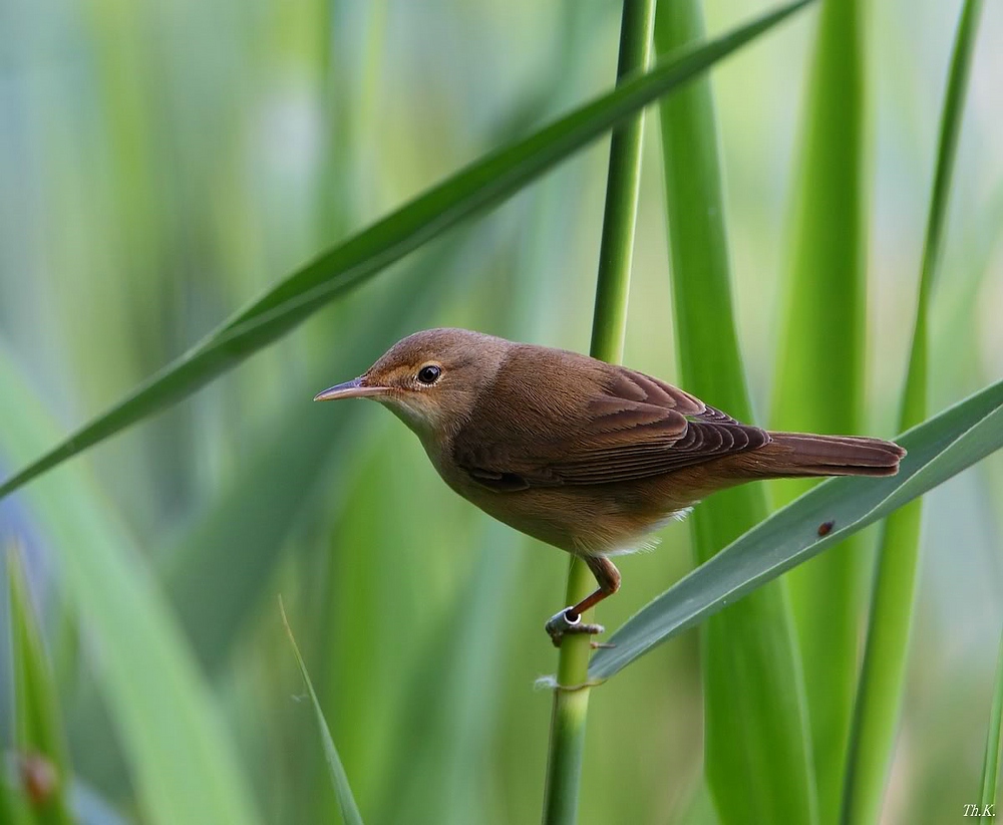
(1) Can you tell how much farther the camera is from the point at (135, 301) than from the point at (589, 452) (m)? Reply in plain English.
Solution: The range offset of the point at (135, 301) beyond the point at (589, 452) is 0.135 m.
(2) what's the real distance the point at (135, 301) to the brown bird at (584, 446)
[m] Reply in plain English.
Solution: From the point at (135, 301) to the brown bird at (584, 446) it is 0.188 m.
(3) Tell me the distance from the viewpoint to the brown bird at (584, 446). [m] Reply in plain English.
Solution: The distance between the lens and the brown bird at (584, 446) is 0.366 m.
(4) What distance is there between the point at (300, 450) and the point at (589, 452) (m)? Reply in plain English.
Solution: As the crow flies, the point at (300, 450) to the point at (589, 452) is 0.063 m.
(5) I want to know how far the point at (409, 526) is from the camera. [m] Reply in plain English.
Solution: As far as I can tell, the point at (409, 526) is 0.415 m from the camera.
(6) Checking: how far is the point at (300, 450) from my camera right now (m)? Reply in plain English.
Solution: The depth of the point at (300, 450) is 0.367 m.
